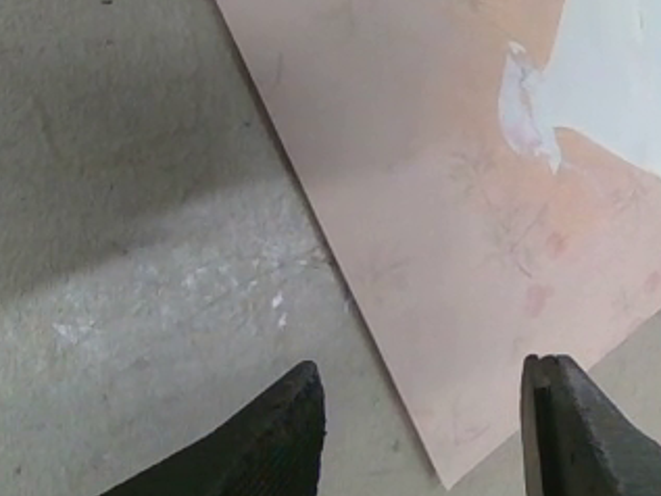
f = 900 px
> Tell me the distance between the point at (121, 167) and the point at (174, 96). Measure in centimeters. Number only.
1.6
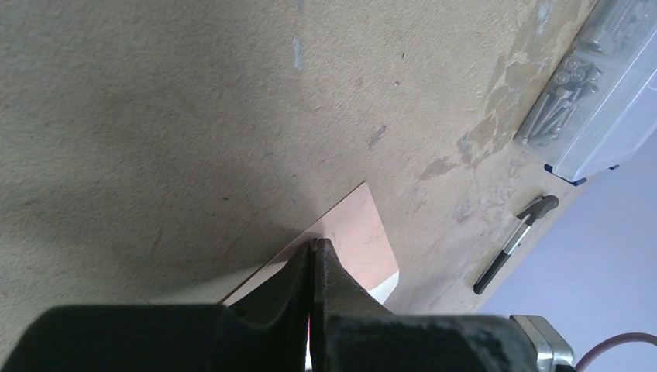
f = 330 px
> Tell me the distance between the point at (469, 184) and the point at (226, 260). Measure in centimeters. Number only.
17.3
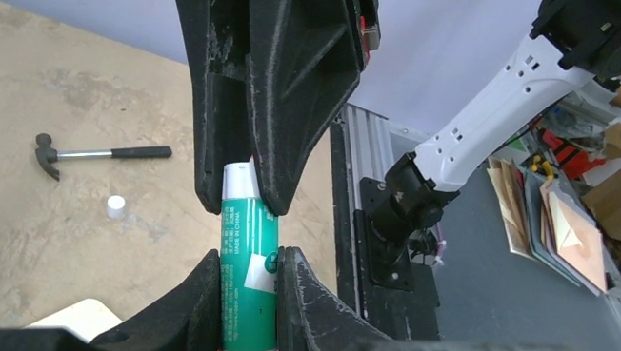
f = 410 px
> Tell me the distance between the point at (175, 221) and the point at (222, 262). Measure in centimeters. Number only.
41.1
